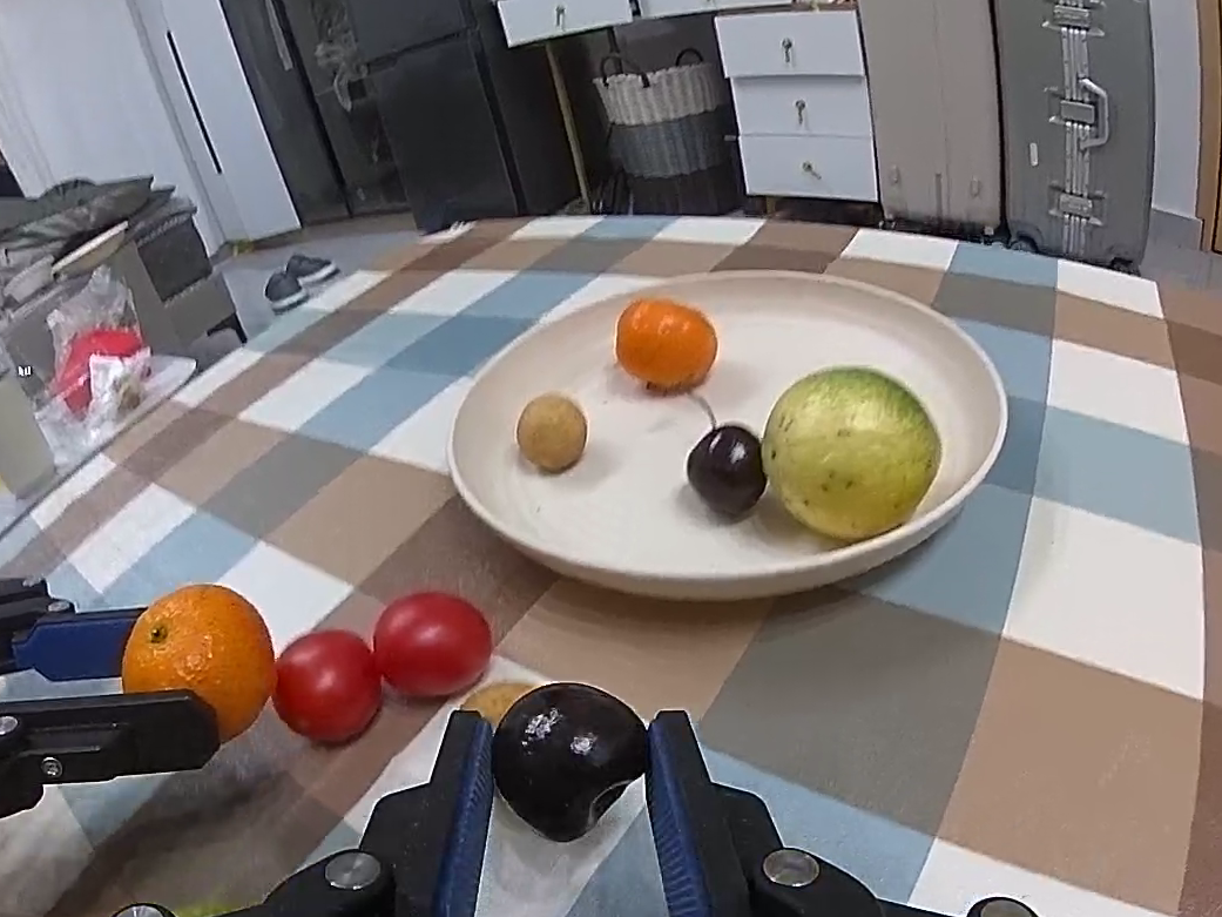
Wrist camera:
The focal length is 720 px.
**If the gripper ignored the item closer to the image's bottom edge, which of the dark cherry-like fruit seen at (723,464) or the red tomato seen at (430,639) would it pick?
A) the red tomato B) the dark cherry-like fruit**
B

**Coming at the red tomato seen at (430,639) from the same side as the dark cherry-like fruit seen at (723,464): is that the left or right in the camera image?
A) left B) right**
B

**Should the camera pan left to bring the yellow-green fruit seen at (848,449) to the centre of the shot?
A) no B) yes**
A

